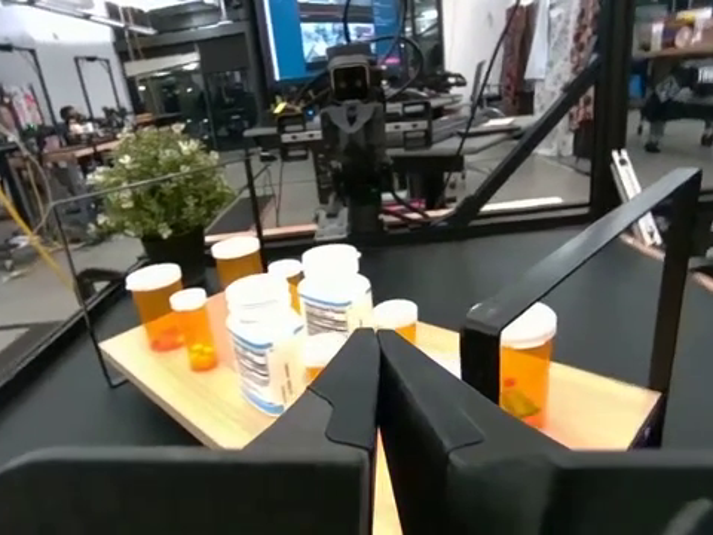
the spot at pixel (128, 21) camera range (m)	4.397
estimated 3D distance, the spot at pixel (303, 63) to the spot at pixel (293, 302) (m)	1.245
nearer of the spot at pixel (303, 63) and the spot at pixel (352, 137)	spot at pixel (352, 137)
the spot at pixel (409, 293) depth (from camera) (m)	0.588
